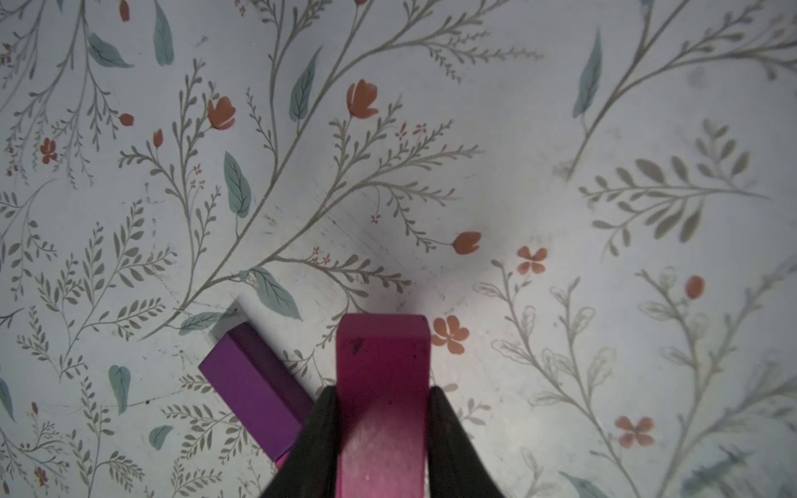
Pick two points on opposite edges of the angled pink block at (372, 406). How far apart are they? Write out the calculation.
True size ≈ 2.6 cm
Opposite edges: (340, 406), (426, 406)
Apparent size = 426 - 340 = 86 px
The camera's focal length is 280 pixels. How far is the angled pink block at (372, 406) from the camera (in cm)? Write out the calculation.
Distance from the camera = focal length × true size / apparent size = 280 × 2.6 / 86 = 8.5 cm
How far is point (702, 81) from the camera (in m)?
0.10
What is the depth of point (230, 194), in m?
0.14
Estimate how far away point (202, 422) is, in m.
0.17
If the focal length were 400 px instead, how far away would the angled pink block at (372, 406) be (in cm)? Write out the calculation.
Distance from the camera = focal length × true size / apparent size = 400 × 2.6 / 86 = 12.1 cm
